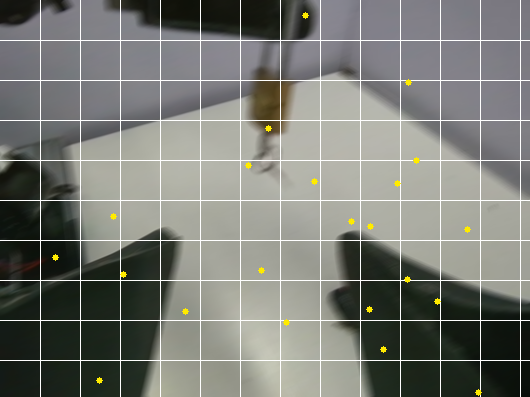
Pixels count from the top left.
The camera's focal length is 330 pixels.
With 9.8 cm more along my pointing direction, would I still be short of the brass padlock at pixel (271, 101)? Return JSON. {"estimate": false}
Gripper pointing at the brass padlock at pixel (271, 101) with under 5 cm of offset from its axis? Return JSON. {"estimate": true}
